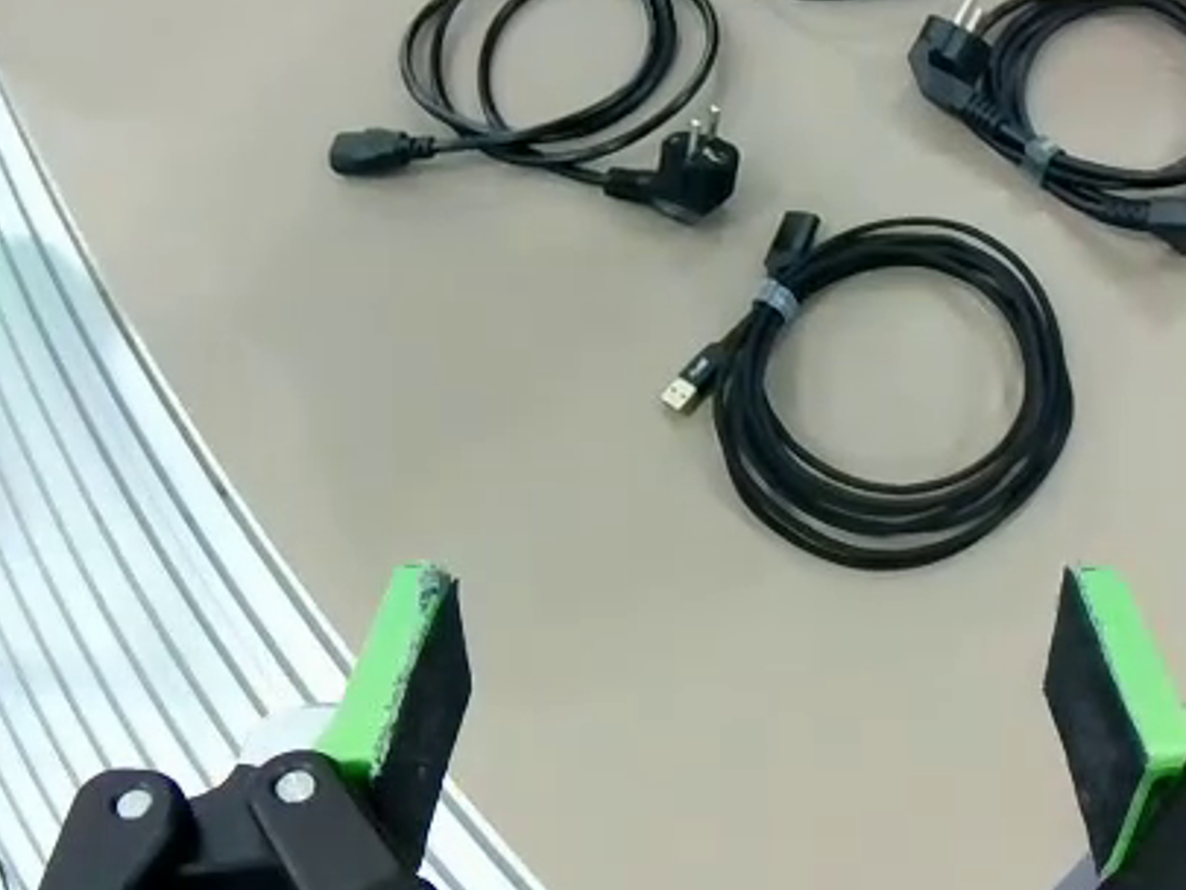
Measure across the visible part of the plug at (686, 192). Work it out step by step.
Actual size ~ 3.7 cm
Edges: (661, 150), (702, 217)
Size in pixels = sqrt((702 - 661)**2 + (217 - 150)**2) = 79 px
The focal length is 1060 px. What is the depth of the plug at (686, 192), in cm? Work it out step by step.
Depth = focal length * actual size / size in pixels = 1060 * 3.7 / 79 = 49.6 cm
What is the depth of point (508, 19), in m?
0.570
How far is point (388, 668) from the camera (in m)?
0.110
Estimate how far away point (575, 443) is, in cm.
46.3
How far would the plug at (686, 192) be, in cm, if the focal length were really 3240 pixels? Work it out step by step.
Depth = focal length * actual size / size in pixels = 3240 * 3.7 / 79 = 151.7 cm
